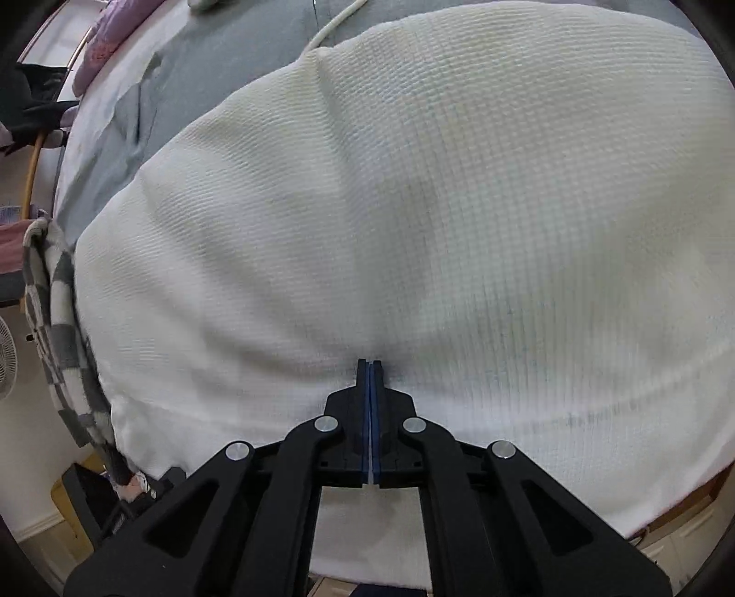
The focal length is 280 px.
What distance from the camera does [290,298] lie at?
0.12 meters

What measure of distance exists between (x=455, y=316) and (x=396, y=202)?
0.05 meters

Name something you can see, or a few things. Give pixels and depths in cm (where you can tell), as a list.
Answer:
- grey zip hoodie (193, 78)
- white waffle-knit garment (460, 221): 9.4 cm

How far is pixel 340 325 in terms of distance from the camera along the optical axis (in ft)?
0.39

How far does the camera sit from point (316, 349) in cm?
12.3

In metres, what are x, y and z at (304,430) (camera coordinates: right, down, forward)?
(-0.018, 0.038, 0.076)

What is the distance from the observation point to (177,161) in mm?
130

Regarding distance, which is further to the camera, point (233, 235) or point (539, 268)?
point (233, 235)

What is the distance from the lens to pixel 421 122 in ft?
0.29

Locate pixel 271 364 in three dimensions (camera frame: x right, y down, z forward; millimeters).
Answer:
(-46, 32, 130)

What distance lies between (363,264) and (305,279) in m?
0.03

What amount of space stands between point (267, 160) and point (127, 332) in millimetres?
165

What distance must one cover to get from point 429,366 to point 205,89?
20.4 centimetres

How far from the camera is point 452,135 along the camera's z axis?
0.281ft

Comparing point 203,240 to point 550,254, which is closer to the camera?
point 550,254

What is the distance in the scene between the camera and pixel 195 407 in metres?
0.15

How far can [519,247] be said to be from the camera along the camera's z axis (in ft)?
0.29

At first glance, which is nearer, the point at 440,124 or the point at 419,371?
the point at 440,124
